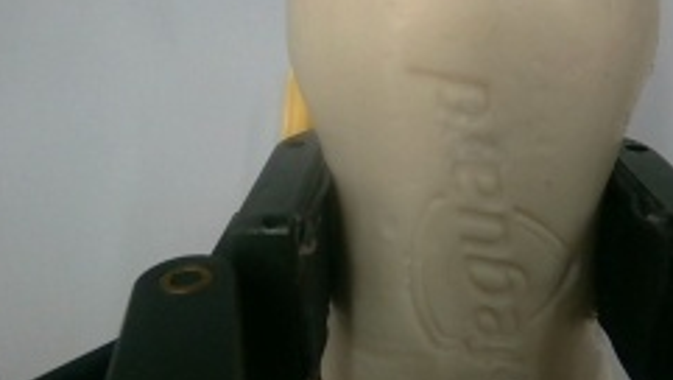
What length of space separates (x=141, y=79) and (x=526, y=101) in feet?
0.569

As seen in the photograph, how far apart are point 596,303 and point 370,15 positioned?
5.1cm

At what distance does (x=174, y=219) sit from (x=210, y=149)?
2.6cm

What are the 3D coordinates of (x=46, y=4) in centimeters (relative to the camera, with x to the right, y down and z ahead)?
(-9.7, -6.3, 21.0)

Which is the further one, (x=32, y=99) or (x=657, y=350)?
(x=32, y=99)

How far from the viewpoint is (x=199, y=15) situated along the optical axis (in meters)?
0.211

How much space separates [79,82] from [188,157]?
0.144 feet

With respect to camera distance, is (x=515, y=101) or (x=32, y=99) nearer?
(x=515, y=101)

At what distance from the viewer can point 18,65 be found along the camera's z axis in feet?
0.688

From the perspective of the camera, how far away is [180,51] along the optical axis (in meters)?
0.211

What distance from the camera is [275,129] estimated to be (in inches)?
8.35

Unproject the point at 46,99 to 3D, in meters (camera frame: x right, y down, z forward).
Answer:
(-0.096, -0.031, 0.210)

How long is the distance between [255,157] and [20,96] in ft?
0.260

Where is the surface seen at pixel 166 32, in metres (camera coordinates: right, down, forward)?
(-0.057, -0.054, 0.211)

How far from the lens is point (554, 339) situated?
7.8cm

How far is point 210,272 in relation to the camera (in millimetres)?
71

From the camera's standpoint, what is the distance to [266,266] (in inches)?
2.82

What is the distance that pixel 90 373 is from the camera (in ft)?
0.225

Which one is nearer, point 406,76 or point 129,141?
point 406,76

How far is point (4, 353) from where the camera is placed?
0.694 feet
